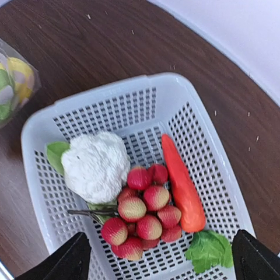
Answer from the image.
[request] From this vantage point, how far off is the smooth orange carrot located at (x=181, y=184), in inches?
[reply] 12.2
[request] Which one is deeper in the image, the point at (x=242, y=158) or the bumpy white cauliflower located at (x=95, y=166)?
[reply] point at (x=242, y=158)
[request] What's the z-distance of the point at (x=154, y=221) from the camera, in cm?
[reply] 25.7
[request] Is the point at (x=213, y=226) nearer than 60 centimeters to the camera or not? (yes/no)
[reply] yes
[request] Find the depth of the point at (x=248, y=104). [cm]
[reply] 40.2
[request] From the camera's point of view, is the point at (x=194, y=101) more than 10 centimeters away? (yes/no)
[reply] yes
